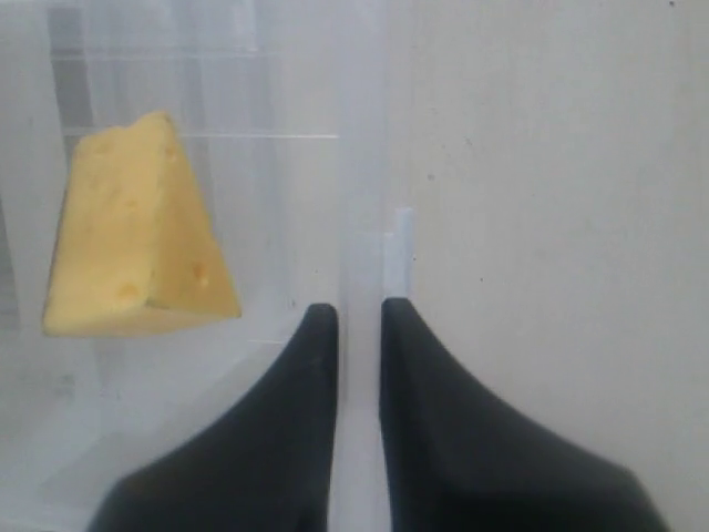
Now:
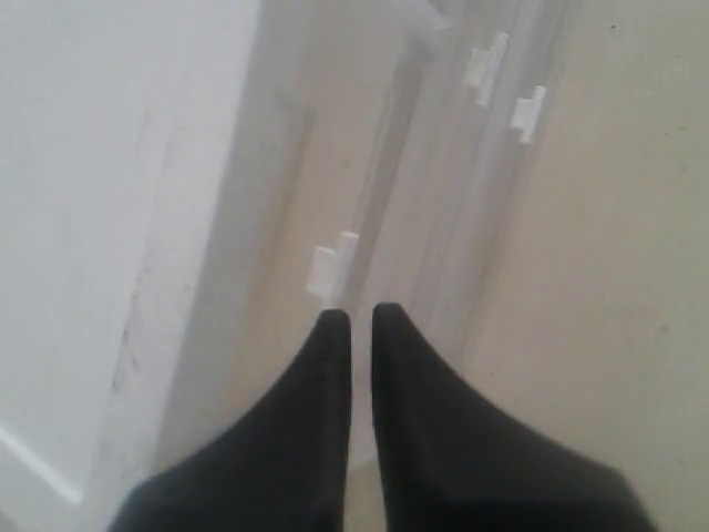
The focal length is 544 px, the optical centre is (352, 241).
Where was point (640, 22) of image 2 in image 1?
out of view
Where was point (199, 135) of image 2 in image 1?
out of view
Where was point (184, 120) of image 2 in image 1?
out of view
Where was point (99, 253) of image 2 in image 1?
out of view
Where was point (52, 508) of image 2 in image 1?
out of view
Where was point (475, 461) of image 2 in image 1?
on the gripper
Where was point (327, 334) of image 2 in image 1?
on the gripper
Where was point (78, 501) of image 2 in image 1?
out of view
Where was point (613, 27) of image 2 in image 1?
out of view
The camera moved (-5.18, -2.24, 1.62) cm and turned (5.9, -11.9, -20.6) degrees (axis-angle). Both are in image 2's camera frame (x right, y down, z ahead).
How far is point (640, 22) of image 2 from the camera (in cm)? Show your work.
Match in image 1: out of view, so can't triangulate
Depth ≈ 30.0 cm
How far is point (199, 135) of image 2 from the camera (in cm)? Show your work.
Match in image 1: out of view, so can't triangulate
Depth ≈ 13.2 cm
